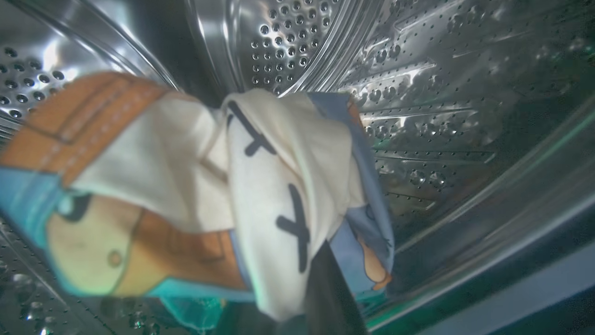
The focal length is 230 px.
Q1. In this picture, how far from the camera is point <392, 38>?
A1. Depth: 244 millimeters.

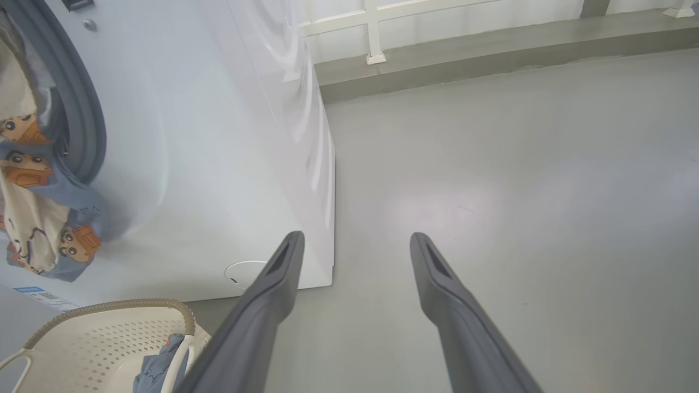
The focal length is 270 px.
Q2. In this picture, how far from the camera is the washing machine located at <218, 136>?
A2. Depth: 243 millimeters.

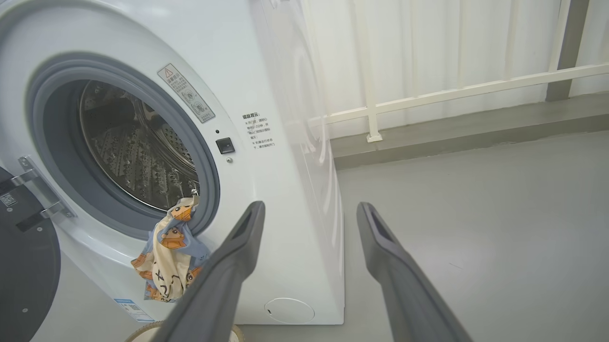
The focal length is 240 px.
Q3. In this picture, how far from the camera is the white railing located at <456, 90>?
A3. Depth: 941 millimeters.

